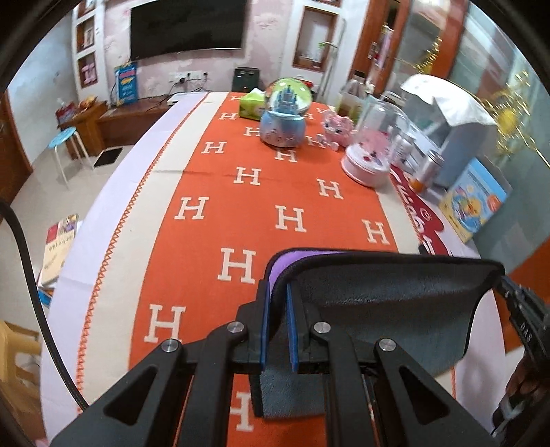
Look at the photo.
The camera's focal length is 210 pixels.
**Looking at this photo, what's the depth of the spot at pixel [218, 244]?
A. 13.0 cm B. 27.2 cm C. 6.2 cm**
B

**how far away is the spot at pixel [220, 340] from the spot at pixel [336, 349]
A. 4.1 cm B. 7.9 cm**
A

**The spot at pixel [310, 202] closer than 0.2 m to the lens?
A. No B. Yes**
A

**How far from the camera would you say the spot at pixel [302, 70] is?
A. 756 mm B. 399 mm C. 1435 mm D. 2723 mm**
C

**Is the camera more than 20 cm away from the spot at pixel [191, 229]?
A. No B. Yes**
B

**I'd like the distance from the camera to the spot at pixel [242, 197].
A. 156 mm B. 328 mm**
B

